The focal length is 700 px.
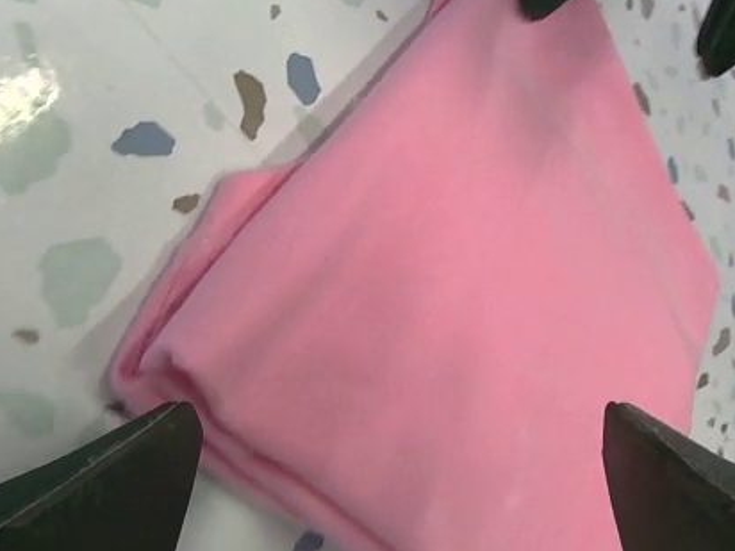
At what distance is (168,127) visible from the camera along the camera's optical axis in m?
0.18

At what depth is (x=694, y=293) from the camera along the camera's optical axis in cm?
33.2

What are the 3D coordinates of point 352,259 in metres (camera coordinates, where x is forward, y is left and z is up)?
(0.192, 0.004, 0.004)

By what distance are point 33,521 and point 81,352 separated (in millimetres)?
78

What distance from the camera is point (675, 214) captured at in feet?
1.08

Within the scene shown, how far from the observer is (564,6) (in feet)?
0.93

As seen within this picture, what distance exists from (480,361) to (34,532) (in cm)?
14.9

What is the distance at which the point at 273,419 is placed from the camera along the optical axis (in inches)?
6.58

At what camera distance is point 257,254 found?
173mm

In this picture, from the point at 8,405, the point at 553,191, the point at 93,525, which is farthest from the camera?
the point at 553,191

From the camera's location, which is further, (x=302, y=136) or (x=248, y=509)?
(x=302, y=136)

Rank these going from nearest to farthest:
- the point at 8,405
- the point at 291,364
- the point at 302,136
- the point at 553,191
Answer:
the point at 8,405 < the point at 291,364 < the point at 302,136 < the point at 553,191

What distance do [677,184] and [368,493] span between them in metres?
0.29

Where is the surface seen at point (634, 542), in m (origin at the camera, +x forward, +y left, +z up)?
(0.120, -0.048, -0.048)

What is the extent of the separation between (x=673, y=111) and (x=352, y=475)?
31.6cm

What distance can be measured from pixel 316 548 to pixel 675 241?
0.745ft

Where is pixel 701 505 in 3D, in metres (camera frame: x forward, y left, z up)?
(0.090, -0.046, -0.031)

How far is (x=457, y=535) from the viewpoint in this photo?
0.633 ft

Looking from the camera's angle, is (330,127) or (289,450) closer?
(289,450)

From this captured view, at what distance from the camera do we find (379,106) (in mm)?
211

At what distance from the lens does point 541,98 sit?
10.59 inches

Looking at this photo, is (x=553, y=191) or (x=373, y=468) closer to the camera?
(x=373, y=468)

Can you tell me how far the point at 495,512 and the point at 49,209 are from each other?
0.15m
